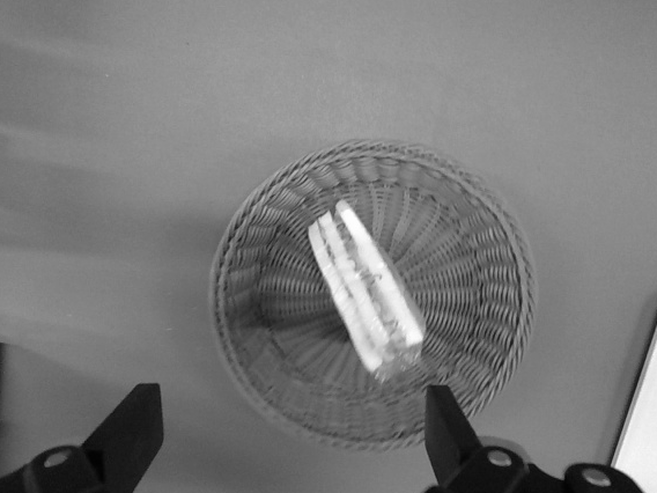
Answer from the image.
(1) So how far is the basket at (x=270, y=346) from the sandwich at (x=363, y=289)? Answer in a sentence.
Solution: From the basket at (x=270, y=346) to the sandwich at (x=363, y=289) it is 143mm.
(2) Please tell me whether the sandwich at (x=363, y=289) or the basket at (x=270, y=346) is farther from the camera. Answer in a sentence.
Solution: Of the sandwich at (x=363, y=289) and the basket at (x=270, y=346), the one sitting further away is the basket.
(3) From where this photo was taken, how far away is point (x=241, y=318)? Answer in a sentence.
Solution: Point (x=241, y=318) sits 427mm from the camera.
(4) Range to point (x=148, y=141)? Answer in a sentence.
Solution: In this image, the depth of point (x=148, y=141) is roughly 432mm.
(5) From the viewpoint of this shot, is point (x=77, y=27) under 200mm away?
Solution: No.
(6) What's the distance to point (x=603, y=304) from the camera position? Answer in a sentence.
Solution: Seen from the camera, point (x=603, y=304) lies at a depth of 455mm.
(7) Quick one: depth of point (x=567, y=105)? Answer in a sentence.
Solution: From where the picture was taken, point (x=567, y=105) is about 421mm away.
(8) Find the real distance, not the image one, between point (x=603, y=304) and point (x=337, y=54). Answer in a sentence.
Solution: A string stretched from point (x=603, y=304) to point (x=337, y=54) would measure 363mm.
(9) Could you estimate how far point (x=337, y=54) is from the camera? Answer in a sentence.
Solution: Point (x=337, y=54) sits 416mm from the camera.
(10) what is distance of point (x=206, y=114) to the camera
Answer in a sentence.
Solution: In this image, the depth of point (x=206, y=114) is roughly 426mm.
